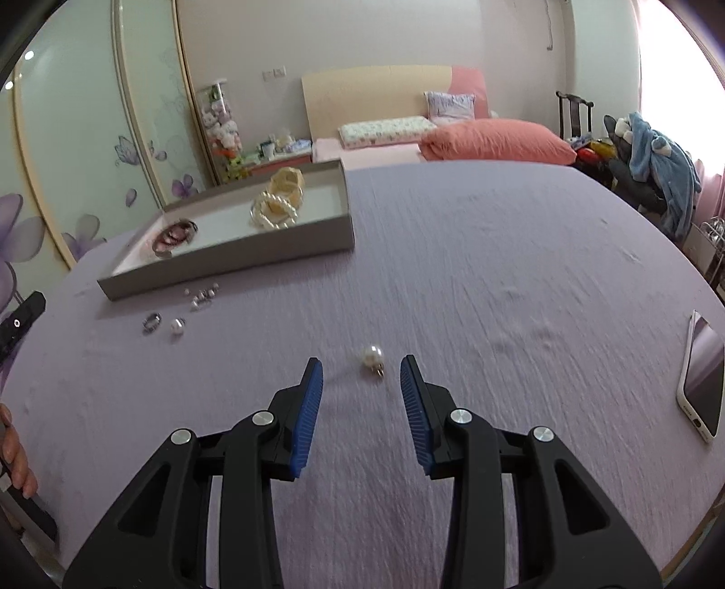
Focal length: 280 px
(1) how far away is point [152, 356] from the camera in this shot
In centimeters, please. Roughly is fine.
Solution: about 18 centimeters
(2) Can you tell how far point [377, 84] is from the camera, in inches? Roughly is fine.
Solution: about 66 inches
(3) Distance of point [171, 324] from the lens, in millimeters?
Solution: about 193 millimeters
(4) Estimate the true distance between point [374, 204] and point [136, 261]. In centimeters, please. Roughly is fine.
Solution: about 35 centimeters
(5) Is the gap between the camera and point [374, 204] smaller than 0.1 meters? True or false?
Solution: false
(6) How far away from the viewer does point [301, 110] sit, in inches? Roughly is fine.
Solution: about 71 inches
